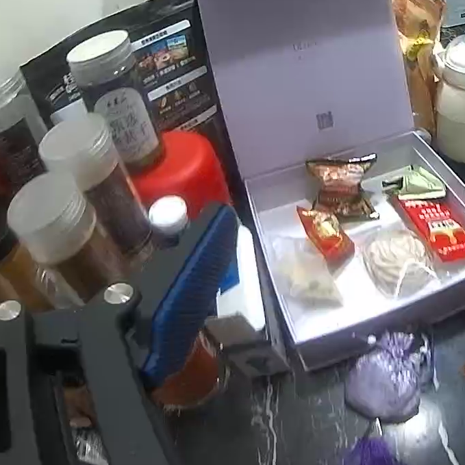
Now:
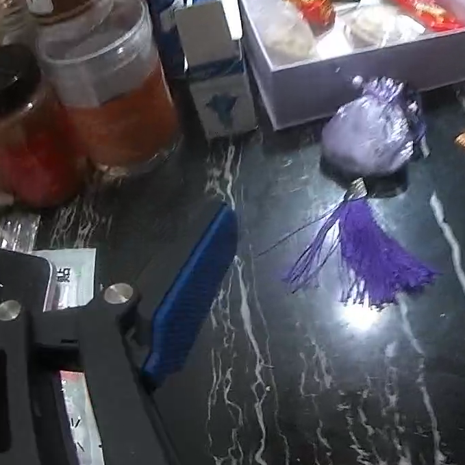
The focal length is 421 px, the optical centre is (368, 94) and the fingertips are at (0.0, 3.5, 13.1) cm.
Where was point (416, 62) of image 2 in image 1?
[426, 309]
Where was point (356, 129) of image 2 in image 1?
[372, 385]
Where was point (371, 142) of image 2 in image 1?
[385, 395]
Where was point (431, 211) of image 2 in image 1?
[438, 437]
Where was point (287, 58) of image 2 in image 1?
[311, 303]
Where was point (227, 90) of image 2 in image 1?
[260, 354]
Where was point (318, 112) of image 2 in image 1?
[342, 354]
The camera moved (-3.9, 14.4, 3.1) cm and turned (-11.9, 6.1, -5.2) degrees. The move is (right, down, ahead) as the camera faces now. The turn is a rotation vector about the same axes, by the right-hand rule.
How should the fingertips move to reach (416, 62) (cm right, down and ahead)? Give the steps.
Same point in image 1: (426, 309)
Lens distortion: too large to triangulate
Estimated depth: about 34.0 cm
Right of the camera = (x - centre x) * depth / focal length = (416 - 368) * 34.0 / 421 = 3.9 cm
Down from the camera = (y - centre y) * depth / focal length = (62 - 94) * 34.0 / 421 = -2.6 cm
From the fingertips = (right, down, depth) - fingertips = (3.9, -2.6, 34.0) - (0.0, 3.5, 13.1) = (3.9, -6.1, 20.9) cm
Between the fingers? no
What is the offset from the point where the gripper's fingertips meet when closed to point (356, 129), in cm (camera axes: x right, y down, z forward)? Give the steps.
Same point in image 1: (372, 385)
Lens distortion: too large to triangulate
Estimated depth: about 28.7 cm
Right of the camera = (x - centre x) * depth / focal length = (356 - 368) * 28.7 / 421 = -0.8 cm
Down from the camera = (y - centre y) * depth / focal length = (129 - 94) * 28.7 / 421 = 2.4 cm
From the fingertips = (right, down, depth) - fingertips = (-0.8, 2.4, 28.7) - (0.0, 3.5, 13.1) = (-0.8, -1.1, 15.6) cm
Between the fingers? no
